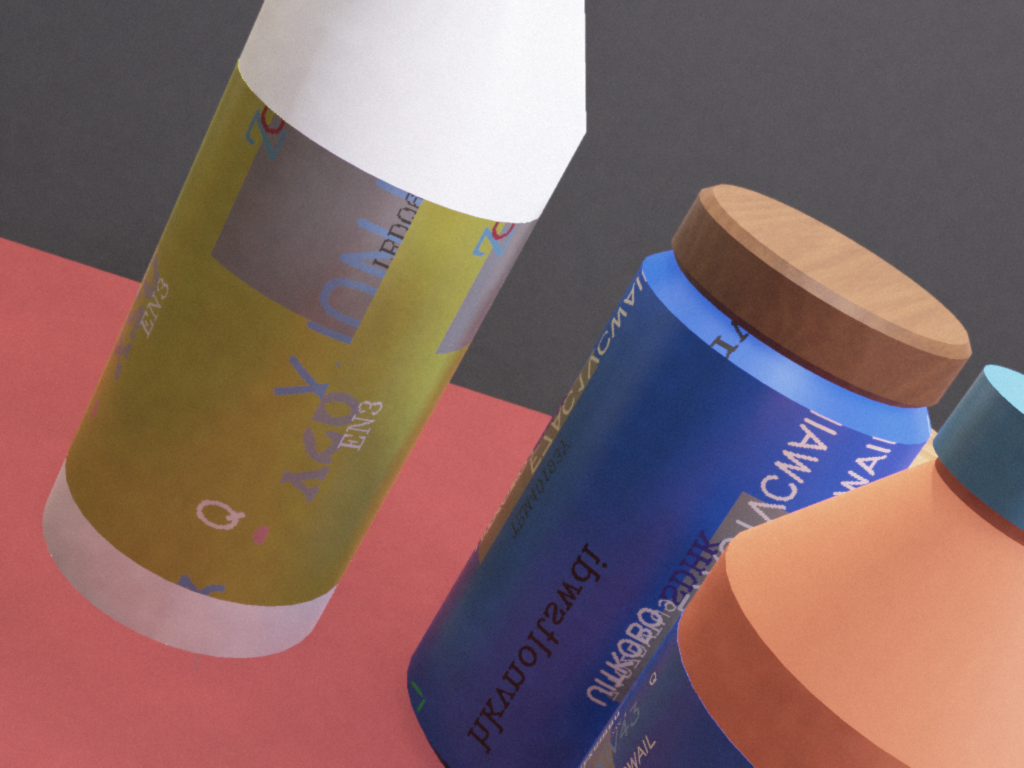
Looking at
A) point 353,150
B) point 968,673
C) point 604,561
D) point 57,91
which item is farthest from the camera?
point 57,91

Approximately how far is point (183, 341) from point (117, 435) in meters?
0.03

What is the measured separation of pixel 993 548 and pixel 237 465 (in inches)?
5.84

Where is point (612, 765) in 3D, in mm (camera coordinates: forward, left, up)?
(218, -16, -60)

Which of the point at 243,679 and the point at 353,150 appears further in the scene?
the point at 243,679

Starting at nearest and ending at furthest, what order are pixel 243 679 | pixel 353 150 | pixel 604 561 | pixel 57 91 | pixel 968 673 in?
pixel 968 673, pixel 353 150, pixel 604 561, pixel 243 679, pixel 57 91

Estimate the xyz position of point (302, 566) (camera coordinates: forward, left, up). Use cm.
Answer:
(29.6, 4.4, -3.9)

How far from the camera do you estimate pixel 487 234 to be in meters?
0.27

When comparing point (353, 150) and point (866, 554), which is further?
point (353, 150)

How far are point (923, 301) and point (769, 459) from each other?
0.177ft

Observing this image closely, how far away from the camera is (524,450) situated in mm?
467

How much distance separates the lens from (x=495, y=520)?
0.30 m

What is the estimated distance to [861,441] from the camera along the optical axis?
25.8cm

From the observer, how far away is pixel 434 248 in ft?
0.86

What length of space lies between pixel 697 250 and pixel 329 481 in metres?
0.09

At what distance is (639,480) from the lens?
0.27m

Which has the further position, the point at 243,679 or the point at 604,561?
the point at 243,679

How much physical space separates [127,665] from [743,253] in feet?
0.49

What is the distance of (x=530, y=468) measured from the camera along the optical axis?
29.4 cm

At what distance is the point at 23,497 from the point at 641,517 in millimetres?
143

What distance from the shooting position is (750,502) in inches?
10.29

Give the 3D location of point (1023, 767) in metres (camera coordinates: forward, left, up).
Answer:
(0.190, -0.070, -0.052)

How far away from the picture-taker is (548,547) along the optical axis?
28.1cm
